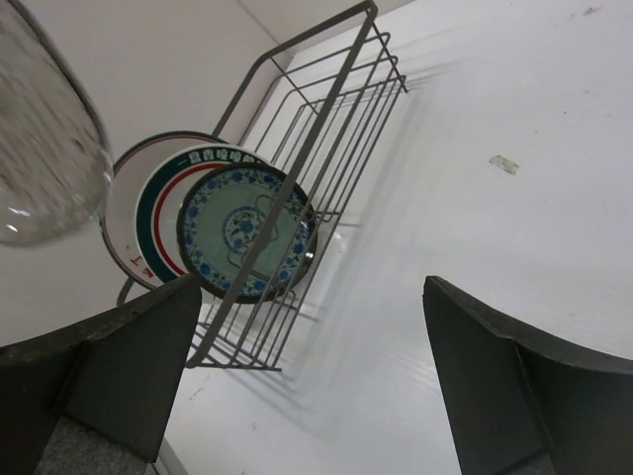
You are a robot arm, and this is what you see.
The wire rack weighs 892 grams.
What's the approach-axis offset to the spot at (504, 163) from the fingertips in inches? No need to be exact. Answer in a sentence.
For the fingertips to be even with the spot at (504, 163), the arm must advance 7 inches.

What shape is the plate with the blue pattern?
The plate with the blue pattern is round.

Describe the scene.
A grey wire rack holding several round plates stands on a white surface beside a pale wall. The front plate has a blue floral pattern, and a blurry clear object is close to the camera at the upper left. Two dark gripper fingers reach in from the lower corners.

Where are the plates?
The plates are standing in the grey wire rack.

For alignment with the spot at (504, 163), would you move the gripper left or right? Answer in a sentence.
Relative to the gripper, the spot at (504, 163) is on the right.

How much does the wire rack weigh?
The wire rack weighs 892 grams.

